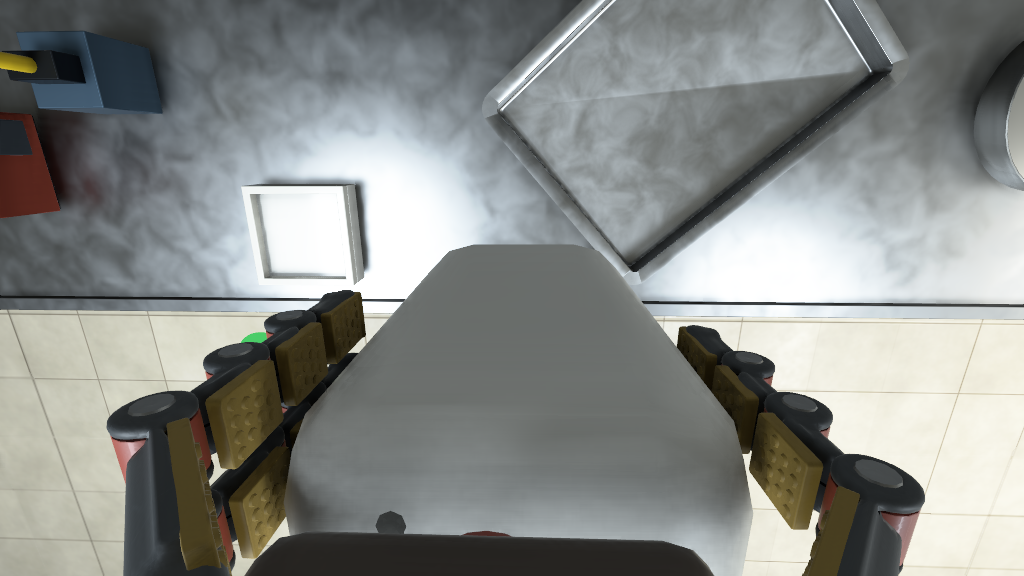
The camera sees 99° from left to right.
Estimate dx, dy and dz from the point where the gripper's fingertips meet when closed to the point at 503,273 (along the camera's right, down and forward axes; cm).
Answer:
(-0.7, -3.1, 3.2)

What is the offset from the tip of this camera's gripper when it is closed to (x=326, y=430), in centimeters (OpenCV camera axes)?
(-4.5, 0.8, -6.7)

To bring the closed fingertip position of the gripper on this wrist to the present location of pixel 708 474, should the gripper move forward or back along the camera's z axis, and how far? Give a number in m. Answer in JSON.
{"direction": "back", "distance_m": 0.074}

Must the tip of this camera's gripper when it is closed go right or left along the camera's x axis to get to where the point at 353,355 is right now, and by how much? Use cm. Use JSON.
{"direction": "left", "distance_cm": 6.4}

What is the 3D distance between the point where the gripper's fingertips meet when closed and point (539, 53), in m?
0.615

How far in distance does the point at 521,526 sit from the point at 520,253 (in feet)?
0.537

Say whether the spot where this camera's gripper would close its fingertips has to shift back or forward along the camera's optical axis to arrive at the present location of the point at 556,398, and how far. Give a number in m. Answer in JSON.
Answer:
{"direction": "back", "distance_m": 0.066}

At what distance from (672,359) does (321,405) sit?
0.305ft

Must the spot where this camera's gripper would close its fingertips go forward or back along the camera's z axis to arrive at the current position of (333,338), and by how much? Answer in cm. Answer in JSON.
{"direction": "back", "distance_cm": 2.1}

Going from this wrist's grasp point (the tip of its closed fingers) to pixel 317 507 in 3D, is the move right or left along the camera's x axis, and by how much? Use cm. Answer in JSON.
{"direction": "left", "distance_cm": 4.5}

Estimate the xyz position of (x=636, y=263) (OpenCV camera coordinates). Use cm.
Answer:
(21.9, -4.3, 77.6)

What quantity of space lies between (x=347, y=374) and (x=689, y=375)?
3.48 inches

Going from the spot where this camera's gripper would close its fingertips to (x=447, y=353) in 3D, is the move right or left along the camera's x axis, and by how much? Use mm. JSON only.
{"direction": "left", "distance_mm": 20}

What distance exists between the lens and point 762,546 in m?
2.042

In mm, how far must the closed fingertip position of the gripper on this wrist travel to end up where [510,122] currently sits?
630

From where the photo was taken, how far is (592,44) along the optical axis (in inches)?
27.00

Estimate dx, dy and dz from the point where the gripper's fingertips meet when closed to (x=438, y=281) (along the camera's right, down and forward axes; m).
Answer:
(-0.035, -0.027, 0.026)

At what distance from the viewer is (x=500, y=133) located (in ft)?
2.266

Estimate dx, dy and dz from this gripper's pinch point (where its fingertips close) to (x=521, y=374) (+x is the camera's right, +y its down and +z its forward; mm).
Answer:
(-1, -3, -59)

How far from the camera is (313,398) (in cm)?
14.4
